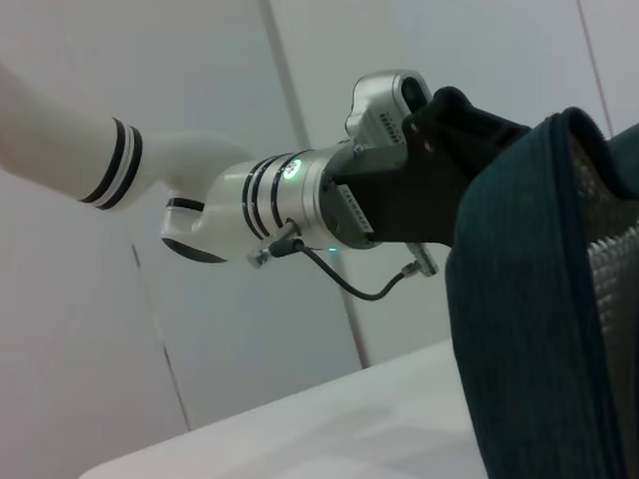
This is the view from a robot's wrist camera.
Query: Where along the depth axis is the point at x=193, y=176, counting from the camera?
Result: About 55.0 centimeters.
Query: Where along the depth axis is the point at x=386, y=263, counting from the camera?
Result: About 129.0 centimeters.
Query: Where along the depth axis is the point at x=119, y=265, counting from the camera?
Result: About 141.5 centimeters.
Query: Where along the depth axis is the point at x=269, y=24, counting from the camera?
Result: About 146.9 centimeters.
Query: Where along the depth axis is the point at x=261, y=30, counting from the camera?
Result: About 147.4 centimeters.
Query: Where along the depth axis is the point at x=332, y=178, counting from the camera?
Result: About 46.3 centimeters.
